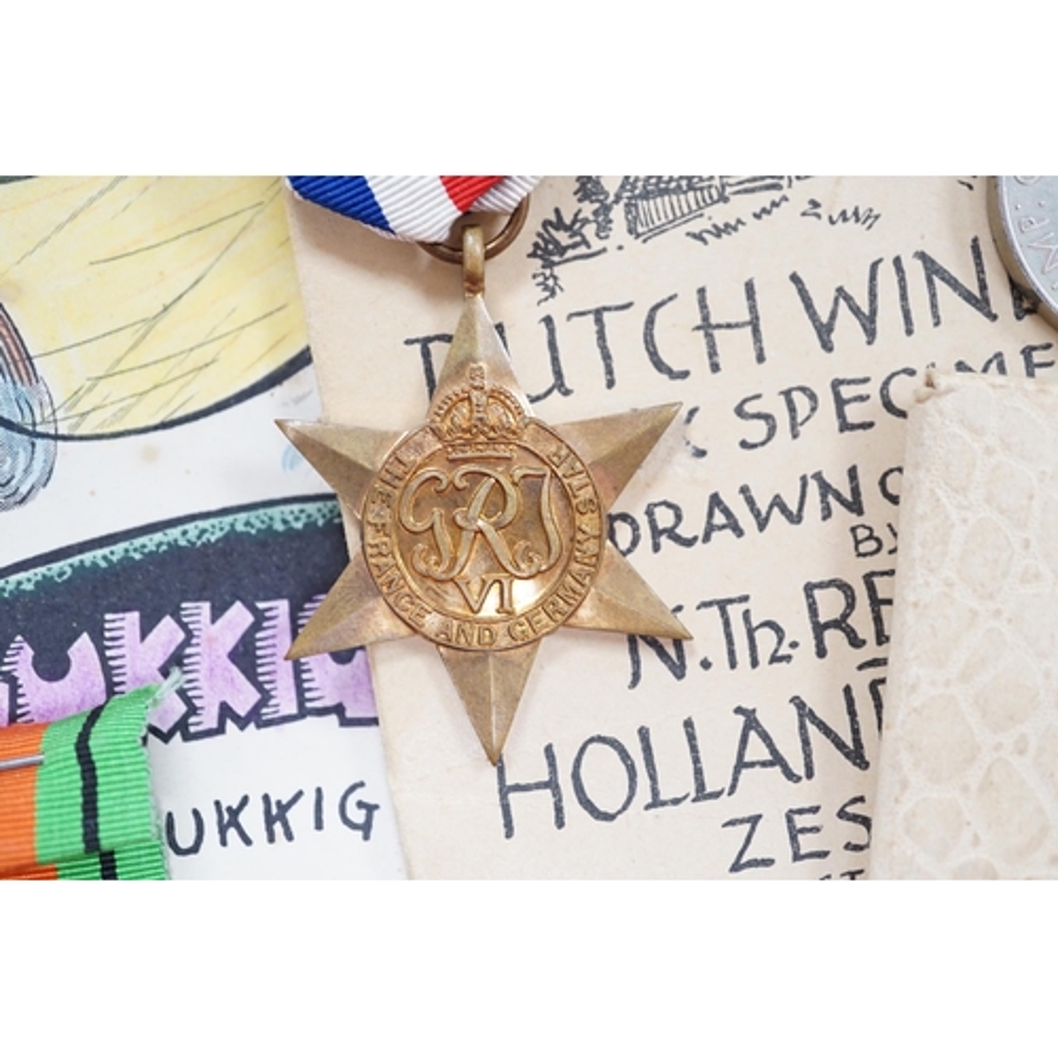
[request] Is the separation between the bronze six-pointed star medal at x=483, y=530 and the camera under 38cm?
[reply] yes
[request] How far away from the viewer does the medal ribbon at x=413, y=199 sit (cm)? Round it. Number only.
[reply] 16
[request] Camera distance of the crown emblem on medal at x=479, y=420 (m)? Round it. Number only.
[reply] 0.16
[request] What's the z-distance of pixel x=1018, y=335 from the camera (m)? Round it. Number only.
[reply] 0.16
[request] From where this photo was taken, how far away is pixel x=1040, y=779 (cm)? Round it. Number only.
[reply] 16
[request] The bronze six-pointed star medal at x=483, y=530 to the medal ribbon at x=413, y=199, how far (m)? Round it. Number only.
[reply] 0.03
